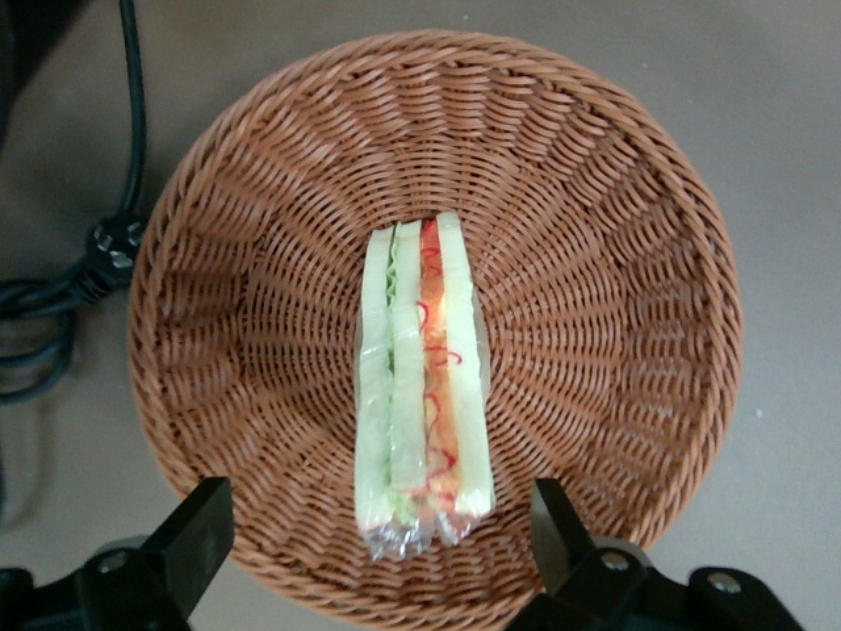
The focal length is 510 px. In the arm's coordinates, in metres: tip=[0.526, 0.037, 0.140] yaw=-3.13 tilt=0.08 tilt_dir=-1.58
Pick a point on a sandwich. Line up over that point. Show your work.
Sandwich: at (423, 381)
Where the gripper would land: (389, 467)
Offset right in the image ≈ 0.012 m
Offset up in the image ≈ 0.026 m
Image right, in the arm's axes = (cos(yaw), sin(yaw)) = (cos(-3.13), sin(-3.13)) = (-1.000, -0.012)
Image up, in the arm's axes = (-sin(yaw), cos(yaw)) = (0.012, -1.000)
Move = offset right × image right + offset up × image up = 0.012 × (-1.000, -0.012) + 0.026 × (0.012, -1.000) = (-0.012, -0.026) m
New position = tip + move = (0.526, 0.037) + (-0.012, -0.026) = (0.514, 0.011) m
Distance to move = √((-0.012)² + (-0.026)²) = 0.029 m
Lined up before moving (within 0.02 m)? 0.029 ≥ 0.02, so no
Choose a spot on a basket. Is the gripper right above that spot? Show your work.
Basket: at (618, 263)
Where the gripper would land: (389, 467)
Offset right in the image ≈ 0.121 m
Offset up in the image ≈ 0.074 m
Image right, in the arm's axes = (cos(yaw), sin(yaw)) = (cos(-3.13), sin(-3.13)) = (-1.000, -0.012)
Image up, in the arm's axes = (-sin(yaw), cos(yaw)) = (0.012, -1.000)
Move = offset right × image right + offset up × image up = 0.121 × (-1.000, -0.012) + 0.074 × (0.012, -1.000) = (-0.120, -0.075) m
New position = tip + move = (0.526, 0.037) + (-0.120, -0.075) = (0.406, -0.038) m
Distance to move = √((-0.120)² + (-0.075)²) = 0.142 m
Lined up (within 0.02 m)? 0.142 ≥ 0.02, so no
